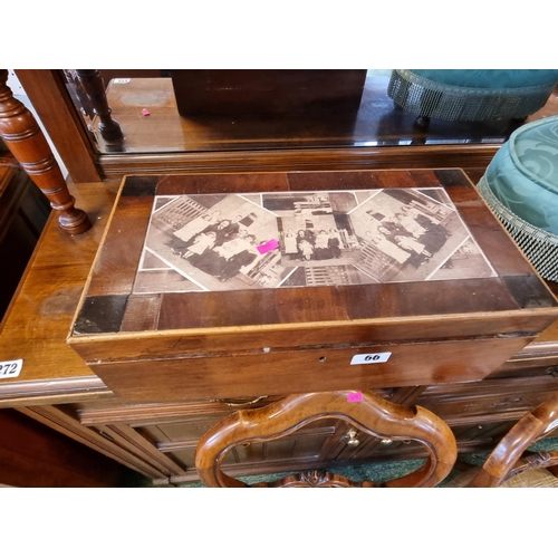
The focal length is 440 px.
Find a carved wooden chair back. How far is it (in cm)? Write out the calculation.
Position in the image: (318, 410)
Edge pixels: (200, 441), (452, 434)
Apparent size = sqrt((452 - 200)^2 + (441 - 434)^2) = 252 px
True size ≈ 43.0 cm
Depth = focal length * true size / apparent size = 440 * 43.0 / 252 = 75.1 cm
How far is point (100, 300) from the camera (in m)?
0.643
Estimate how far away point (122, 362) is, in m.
0.643
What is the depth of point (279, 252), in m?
0.707
